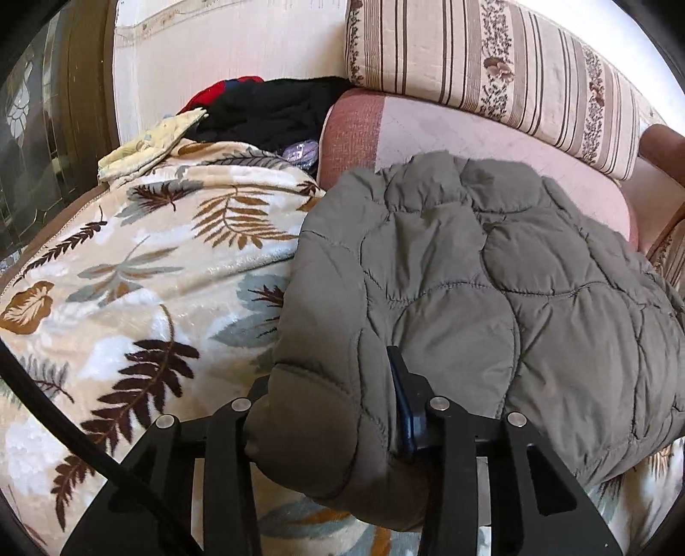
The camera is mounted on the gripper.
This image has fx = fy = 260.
Give a pixel on a leaf-print blanket, and its distance along the optical axis in cm.
=> x=128, y=265, 25 cm
Which is the more distant of the spot at pixel x=177, y=409 and the pink sofa seat @ x=428, y=128? Answer in a sentence.
=> In this photo, of the spot at pixel x=177, y=409 and the pink sofa seat @ x=428, y=128, the more distant one is the pink sofa seat @ x=428, y=128.
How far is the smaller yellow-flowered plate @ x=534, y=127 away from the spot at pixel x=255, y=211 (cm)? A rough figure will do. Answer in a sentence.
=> This image doesn't seem to have a smaller yellow-flowered plate in it.
The spot at pixel x=235, y=302 is how far from the camera (cm)? A rough figure will do. Answer in a sentence.
=> From the lens, the spot at pixel x=235, y=302 is about 23 cm away.
